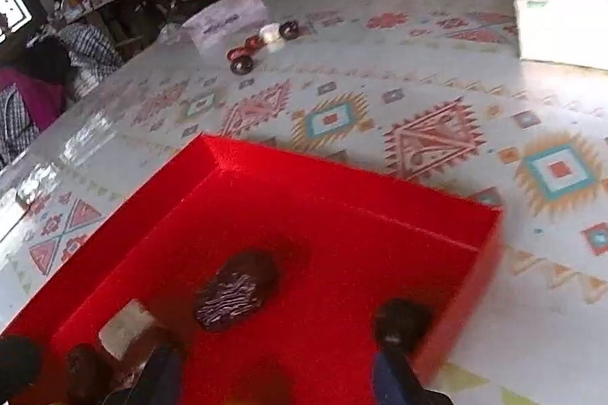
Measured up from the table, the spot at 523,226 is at 0 centimeters.
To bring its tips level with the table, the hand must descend 6 centimeters.
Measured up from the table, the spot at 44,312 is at 2 centimeters.
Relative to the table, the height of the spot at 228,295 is 3 centimeters.
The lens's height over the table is 17 centimeters.
